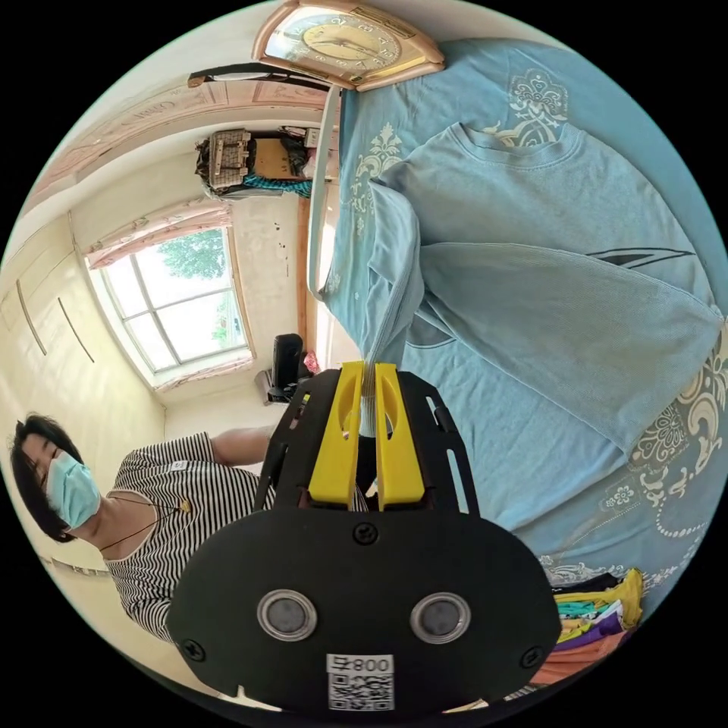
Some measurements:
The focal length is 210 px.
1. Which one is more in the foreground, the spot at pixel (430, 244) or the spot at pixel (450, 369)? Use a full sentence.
Of the spot at pixel (430, 244) and the spot at pixel (450, 369), the one in front from the camera's view is the spot at pixel (430, 244).
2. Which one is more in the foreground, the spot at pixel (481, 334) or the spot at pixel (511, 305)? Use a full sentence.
Of the spot at pixel (481, 334) and the spot at pixel (511, 305), the one in front from the camera's view is the spot at pixel (511, 305).
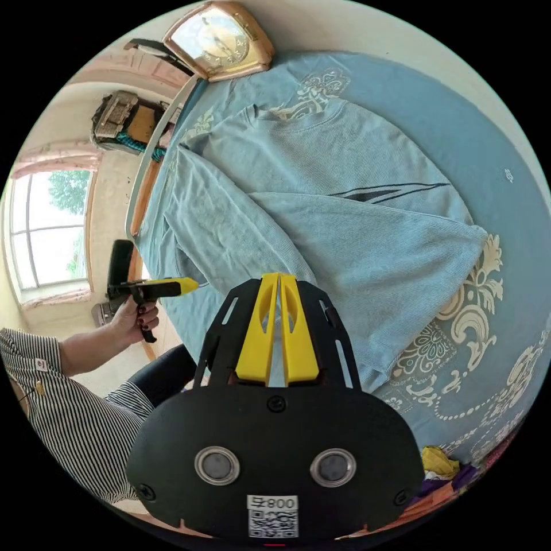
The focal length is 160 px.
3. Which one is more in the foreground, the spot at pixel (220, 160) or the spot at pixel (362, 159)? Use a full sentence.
Of the spot at pixel (220, 160) and the spot at pixel (362, 159), the one in front from the camera's view is the spot at pixel (362, 159).
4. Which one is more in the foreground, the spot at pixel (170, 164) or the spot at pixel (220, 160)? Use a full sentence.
Of the spot at pixel (170, 164) and the spot at pixel (220, 160), the one in front from the camera's view is the spot at pixel (220, 160).
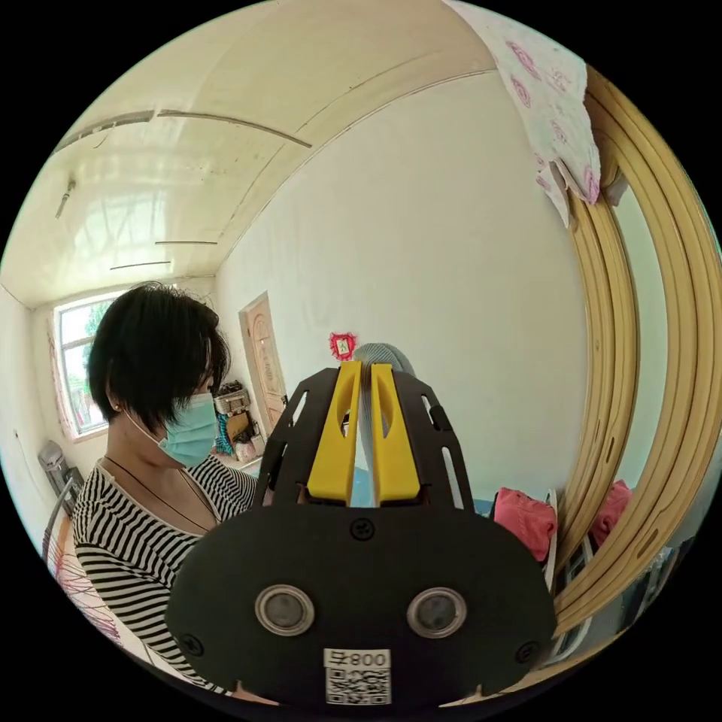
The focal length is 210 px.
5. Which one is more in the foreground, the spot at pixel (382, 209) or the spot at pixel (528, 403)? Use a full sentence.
Of the spot at pixel (382, 209) and the spot at pixel (528, 403), the one in front from the camera's view is the spot at pixel (528, 403).
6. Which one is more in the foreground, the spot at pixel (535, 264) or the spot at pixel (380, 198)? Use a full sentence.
Of the spot at pixel (535, 264) and the spot at pixel (380, 198), the one in front from the camera's view is the spot at pixel (535, 264).
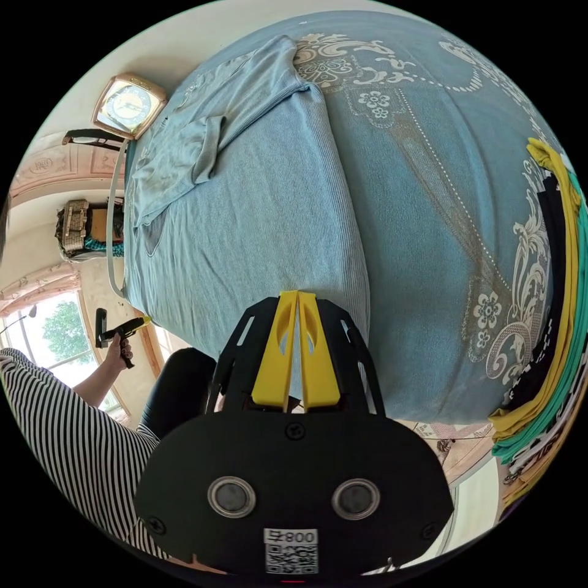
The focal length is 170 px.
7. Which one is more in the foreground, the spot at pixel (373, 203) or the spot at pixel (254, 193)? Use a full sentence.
Of the spot at pixel (373, 203) and the spot at pixel (254, 193), the one in front from the camera's view is the spot at pixel (373, 203).
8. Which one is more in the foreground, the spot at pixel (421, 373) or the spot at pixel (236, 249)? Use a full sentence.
Of the spot at pixel (421, 373) and the spot at pixel (236, 249), the one in front from the camera's view is the spot at pixel (421, 373).
